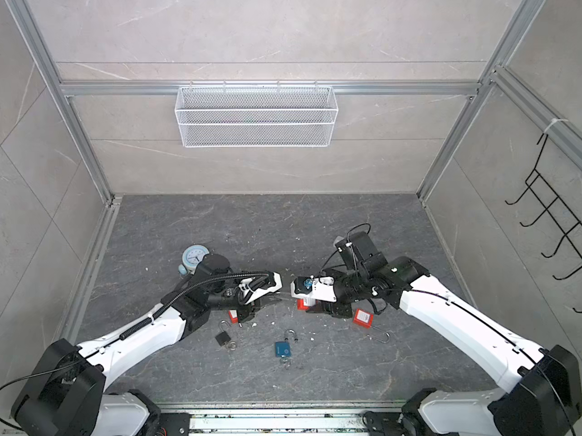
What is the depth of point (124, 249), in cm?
108.3
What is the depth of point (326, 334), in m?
0.903
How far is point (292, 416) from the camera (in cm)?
78.0
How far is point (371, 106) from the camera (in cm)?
99.7
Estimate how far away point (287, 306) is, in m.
0.956
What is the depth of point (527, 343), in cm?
44.1
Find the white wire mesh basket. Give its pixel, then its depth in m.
(224, 115), 0.919 m
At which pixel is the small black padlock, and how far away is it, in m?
(223, 337), 0.893 m
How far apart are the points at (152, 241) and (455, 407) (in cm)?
90.1
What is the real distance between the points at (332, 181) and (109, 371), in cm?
99.4
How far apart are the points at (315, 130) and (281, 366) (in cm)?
67.8
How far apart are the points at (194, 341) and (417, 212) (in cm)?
88.2
